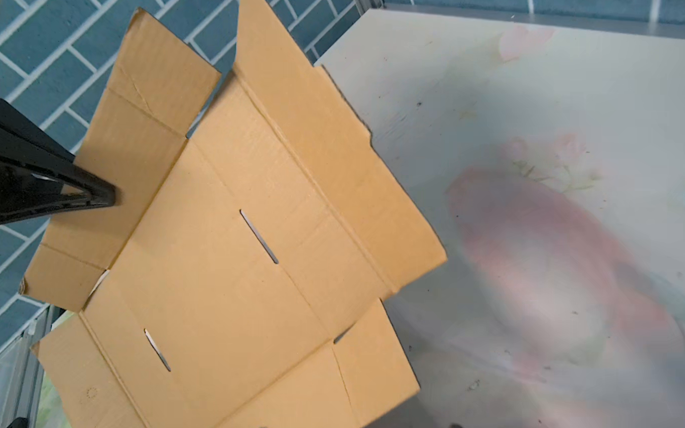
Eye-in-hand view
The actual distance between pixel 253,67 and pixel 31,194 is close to 0.173 metres.
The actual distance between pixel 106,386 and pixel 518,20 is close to 0.524 metres.
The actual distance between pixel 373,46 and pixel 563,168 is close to 0.346 metres.
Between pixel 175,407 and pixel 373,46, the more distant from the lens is pixel 373,46.
